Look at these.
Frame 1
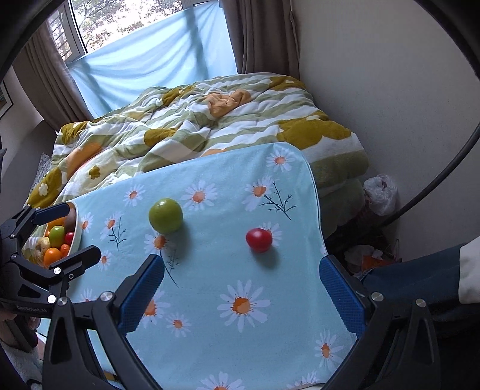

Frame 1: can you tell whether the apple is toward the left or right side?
Left.
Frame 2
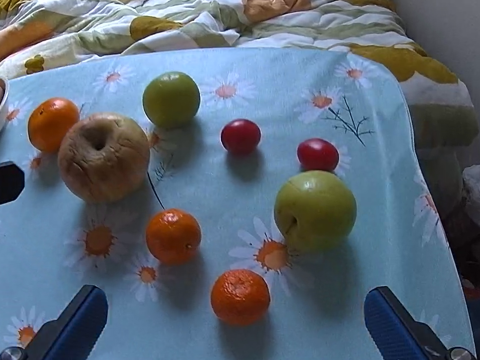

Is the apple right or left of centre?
Right.
